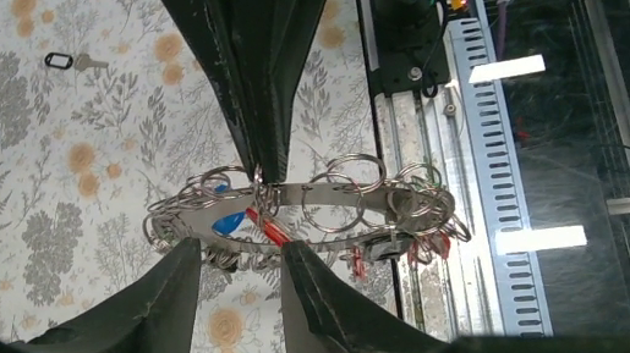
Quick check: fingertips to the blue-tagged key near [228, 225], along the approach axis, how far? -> 3.0 centimeters.
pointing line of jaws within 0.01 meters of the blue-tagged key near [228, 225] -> No.
